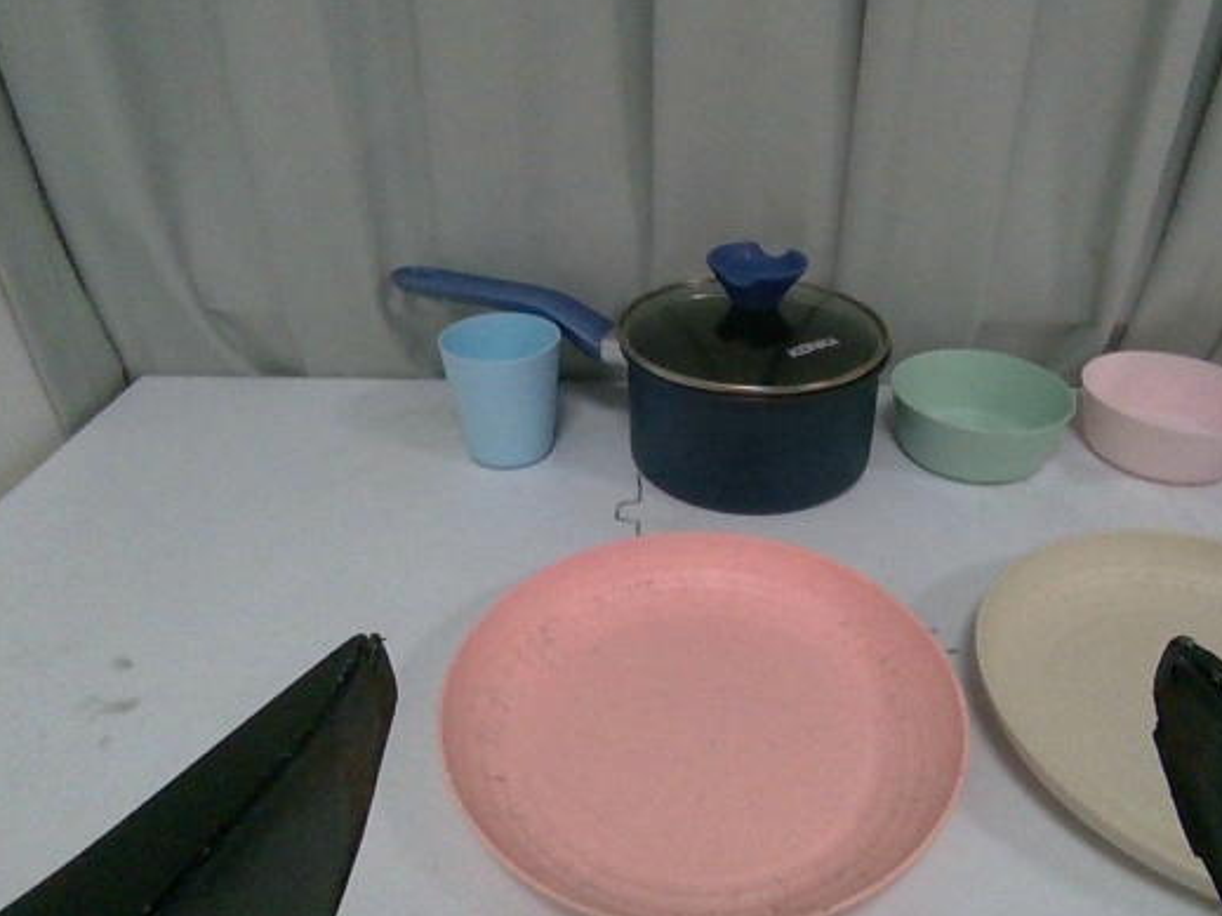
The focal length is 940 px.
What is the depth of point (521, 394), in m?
0.589
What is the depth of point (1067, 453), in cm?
64.0
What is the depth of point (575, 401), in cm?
69.9
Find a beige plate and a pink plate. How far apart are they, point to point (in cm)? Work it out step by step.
Beige plate: pixel (1079, 620), depth ≈ 47.5 cm
Pink plate: pixel (702, 728), depth ≈ 43.3 cm
Difference across the image ≈ 19.7 cm
Depth difference = 47.5 − 43.3 = 4.2 cm
Distance = √(difference across the image² + depth difference²) = √(19.7² + 4.2²) = 20.1 cm
